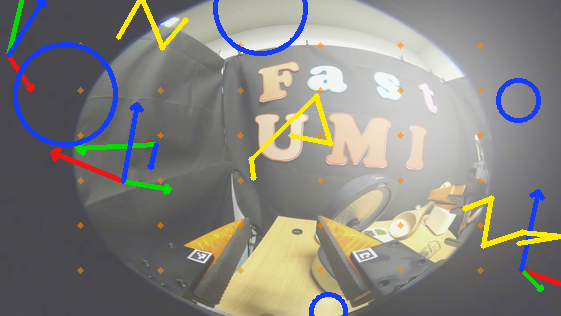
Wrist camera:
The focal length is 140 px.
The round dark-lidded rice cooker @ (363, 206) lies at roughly 12.0 inches from the camera.
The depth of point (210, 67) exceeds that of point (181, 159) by 4.3 inches.
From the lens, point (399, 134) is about 22.7 inches away.
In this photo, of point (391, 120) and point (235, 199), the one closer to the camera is point (391, 120).
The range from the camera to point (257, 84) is 30.5 inches.
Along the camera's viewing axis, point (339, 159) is 27.6 inches out.
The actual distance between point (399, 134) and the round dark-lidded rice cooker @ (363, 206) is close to 24.3 inches.
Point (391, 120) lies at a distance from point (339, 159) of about 16.6 inches.
